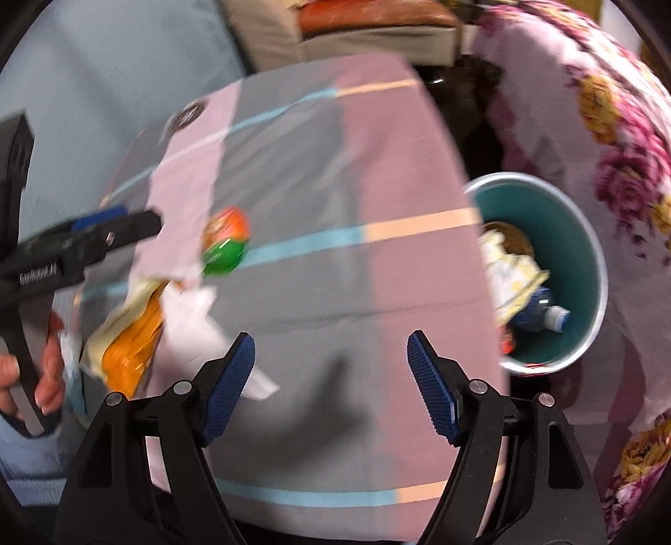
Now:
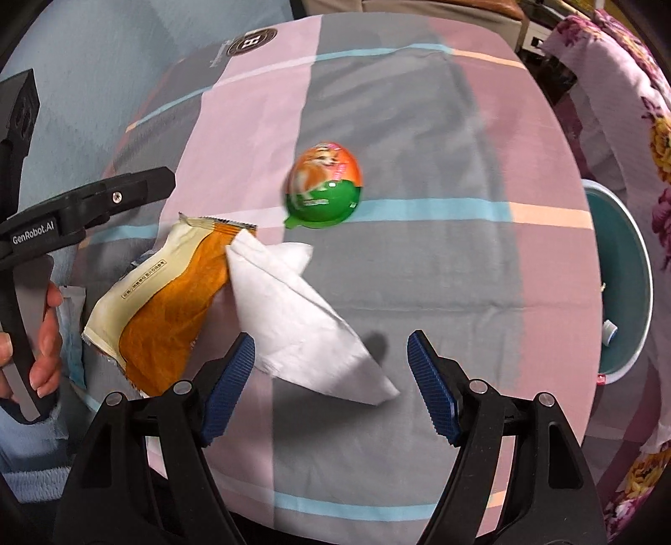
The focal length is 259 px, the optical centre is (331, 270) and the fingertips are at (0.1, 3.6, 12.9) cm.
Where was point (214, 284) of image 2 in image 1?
[157, 325]
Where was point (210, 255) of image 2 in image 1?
[157, 303]
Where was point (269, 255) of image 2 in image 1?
[189, 301]
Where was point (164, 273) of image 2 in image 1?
[129, 317]
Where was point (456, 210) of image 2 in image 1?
[313, 244]
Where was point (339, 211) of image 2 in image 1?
[230, 262]
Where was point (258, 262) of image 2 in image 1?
[182, 306]
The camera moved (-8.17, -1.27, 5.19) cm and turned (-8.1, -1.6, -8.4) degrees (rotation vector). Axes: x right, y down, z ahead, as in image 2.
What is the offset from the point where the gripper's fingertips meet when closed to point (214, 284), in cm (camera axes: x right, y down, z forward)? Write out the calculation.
In image 1: (157, 325)
Lens distortion: too large to triangulate
Estimated depth ≈ 14.8 cm
Right of the camera ≈ -7.3 cm
Down from the camera ≈ 0.9 cm
From the fingertips = (right, down, depth) − fingertips = (-7.3, 0.9, 14.8) − (0.1, 3.6, 12.9) = (-7.4, -2.7, 1.9) cm
If I closed now, would that point be between the fingertips? no
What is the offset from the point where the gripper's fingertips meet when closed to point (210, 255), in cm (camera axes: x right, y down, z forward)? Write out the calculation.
In image 1: (157, 303)
Lens distortion: too large to triangulate
Estimated depth ≈ 16.4 cm
Right of the camera ≈ -8.3 cm
Down from the camera ≈ -1.0 cm
From the fingertips = (right, down, depth) − fingertips = (-8.3, -1.0, 16.4) − (0.1, 3.6, 12.9) = (-8.4, -4.6, 3.5) cm
If I closed now, would that point be between the fingertips? no
